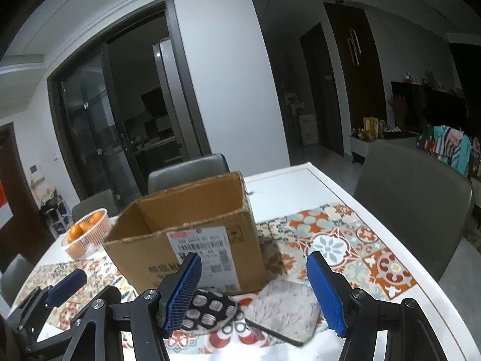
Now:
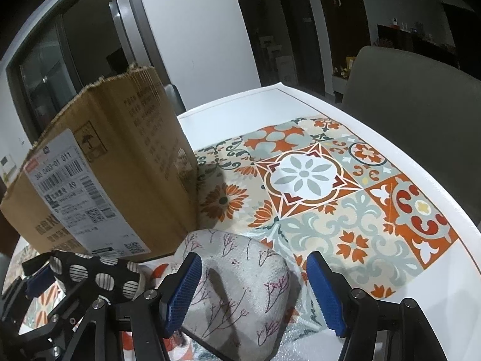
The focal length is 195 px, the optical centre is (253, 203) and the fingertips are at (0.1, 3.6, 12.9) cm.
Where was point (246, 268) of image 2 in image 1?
[301, 297]
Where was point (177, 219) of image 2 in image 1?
[264, 274]
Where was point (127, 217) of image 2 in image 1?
[237, 271]
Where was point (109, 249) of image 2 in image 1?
[211, 287]
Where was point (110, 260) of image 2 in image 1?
[218, 293]
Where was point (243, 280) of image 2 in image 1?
[299, 303]
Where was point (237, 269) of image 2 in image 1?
[296, 298]
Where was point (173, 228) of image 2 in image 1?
[260, 278]
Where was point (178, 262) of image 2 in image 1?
[263, 296]
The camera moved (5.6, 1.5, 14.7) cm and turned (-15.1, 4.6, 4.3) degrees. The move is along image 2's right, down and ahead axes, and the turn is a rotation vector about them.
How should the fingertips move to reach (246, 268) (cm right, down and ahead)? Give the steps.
Match in image 1: (301, 297)
Lens distortion: too large to triangulate
Depth ≈ 12.0 cm
Right of the camera ≈ -0.4 cm
Down from the camera ≈ 4.2 cm
Offset = (right, down, depth) - fingertips = (-0.4, 4.2, 12.0) - (0.1, 3.6, 12.9) = (-0.5, 0.6, -0.9) cm
Is that point where the fingertips would close? yes
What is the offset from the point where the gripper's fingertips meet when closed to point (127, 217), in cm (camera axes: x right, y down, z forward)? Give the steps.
Match in image 1: (237, 271)
Lens distortion: too large to triangulate
Depth ≈ 12.3 cm
Right of the camera ≈ -9.4 cm
Down from the camera ≈ 1.0 cm
Offset = (right, down, depth) - fingertips = (-9.4, 1.0, 12.3) - (0.1, 3.6, 12.9) = (-9.5, -2.6, -0.6) cm
Is that point where the fingertips would close? no
